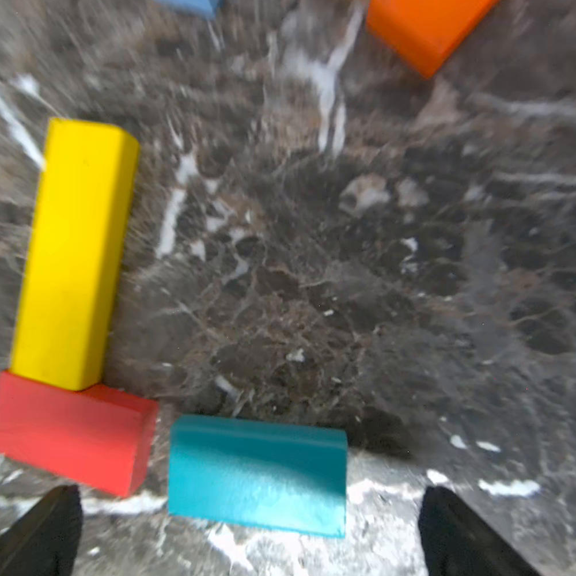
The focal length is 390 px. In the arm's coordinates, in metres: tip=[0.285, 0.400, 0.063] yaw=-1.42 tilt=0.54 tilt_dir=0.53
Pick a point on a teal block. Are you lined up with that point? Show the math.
Teal block: at (250, 473)
Where the gripper would land: (269, 453)
Gap right in the picture ~ -0.006 m
Gap up in the picture ~ -0.006 m
Picture right, in the arm's axes = (cos(yaw), sin(yaw)) = (cos(-1.42), sin(-1.42)) = (0.150, -0.989)
Picture up, in the arm's axes = (-sin(yaw), cos(yaw)) = (0.989, 0.150)
Move = gap right * picture right + gap up * picture up = -0.006 * (0.150, -0.989) + (-0.006) * (0.989, 0.150) = (-0.007, 0.005) m
Goal = tip + move = (0.285, 0.400) + (-0.007, 0.005) = (0.278, 0.405) m
Distance to move = sqrt((-0.007)**2 + 0.005**2) = 0.009 m
Lined up (within 0.02 m)? 0.009 < 0.02, so yes
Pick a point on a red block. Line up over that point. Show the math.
Red block: at (82, 434)
Where the gripper would land: (269, 453)
Gap right in the picture ~ -0.068 m
Gap up in the picture ~ 0.000 m
Picture right, in the arm's axes = (cos(yaw), sin(yaw)) = (cos(-1.42), sin(-1.42)) = (0.150, -0.989)
Picture up, in the arm's axes = (-sin(yaw), cos(yaw)) = (0.989, 0.150)
Move = gap right * picture right + gap up * picture up = -0.068 * (0.150, -0.989) + 0.000 * (0.989, 0.150) = (-0.010, 0.067) m
Goal = tip + move = (0.285, 0.400) + (-0.010, 0.067) = (0.275, 0.467) m
Distance to move = sqrt((-0.010)**2 + 0.067**2) = 0.068 m
Already lined up (within 0.02 m)? 0.068 >= 0.02, so no
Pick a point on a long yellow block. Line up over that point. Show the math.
Long yellow block: at (86, 189)
Where the gripper would land: (269, 453)
Gap right in the picture ~ -0.067 m
Gap up in the picture ~ 0.082 m
Picture right, in the arm's axes = (cos(yaw), sin(yaw)) = (cos(-1.42), sin(-1.42)) = (0.150, -0.989)
Picture up, in the arm's axes = (-sin(yaw), cos(yaw)) = (0.989, 0.150)
Move = gap right * picture right + gap up * picture up = -0.067 * (0.150, -0.989) + 0.082 * (0.989, 0.150) = (0.071, 0.079) m
Goal = tip + move = (0.285, 0.400) + (0.071, 0.079) = (0.356, 0.479) m
Distance to move = sqrt(0.071**2 + 0.079**2) = 0.106 m
Already lined up (within 0.02 m)? 0.106 >= 0.02, so no
